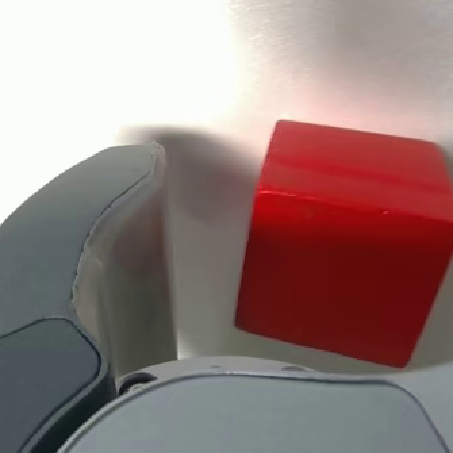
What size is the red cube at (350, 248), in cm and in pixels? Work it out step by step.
Real span ≈ 5.3 cm
Opposite edges: (326, 349), (377, 135)
Span in the image = sqrt((377 - 326)^2 + (349 - 135)^2) = 220 px
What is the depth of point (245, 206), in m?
0.15
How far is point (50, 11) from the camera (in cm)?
14.5
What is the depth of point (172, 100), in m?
0.15
